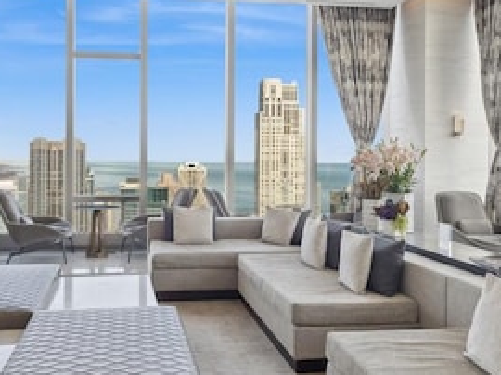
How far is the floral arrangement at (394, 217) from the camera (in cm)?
457.8
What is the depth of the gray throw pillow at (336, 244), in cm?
465.6
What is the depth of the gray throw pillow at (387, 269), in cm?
382.0
